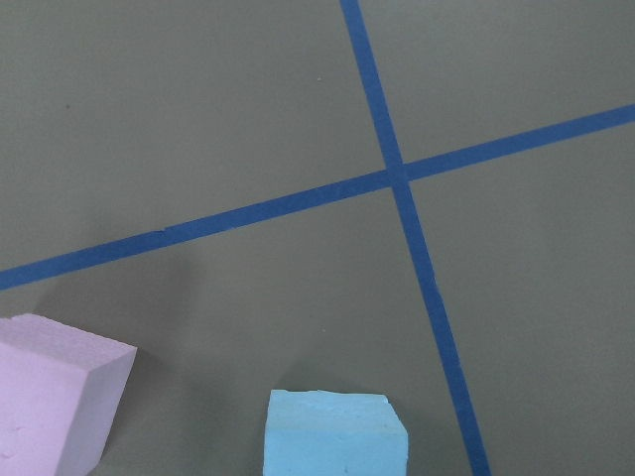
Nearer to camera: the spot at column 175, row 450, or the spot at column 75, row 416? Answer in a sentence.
The spot at column 75, row 416 is closer to the camera.
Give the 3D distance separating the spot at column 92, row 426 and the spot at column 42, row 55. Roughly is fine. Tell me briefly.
Just about 20 cm.
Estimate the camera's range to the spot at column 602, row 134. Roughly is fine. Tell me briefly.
Roughly 26 cm.
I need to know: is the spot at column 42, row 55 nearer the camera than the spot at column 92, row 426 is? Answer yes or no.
no
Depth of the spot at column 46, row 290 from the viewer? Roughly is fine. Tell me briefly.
Somewhere near 24 cm.
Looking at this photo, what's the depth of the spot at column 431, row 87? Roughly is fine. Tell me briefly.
Depth: 26 cm.
